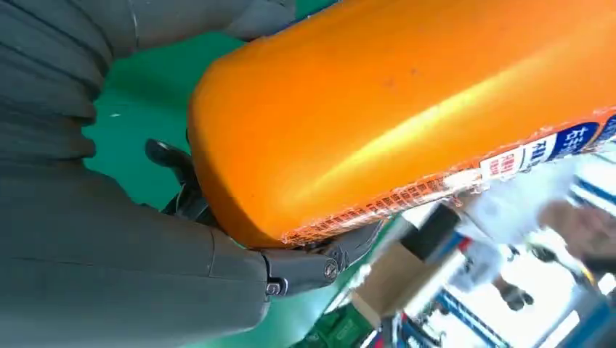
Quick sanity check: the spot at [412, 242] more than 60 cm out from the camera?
yes

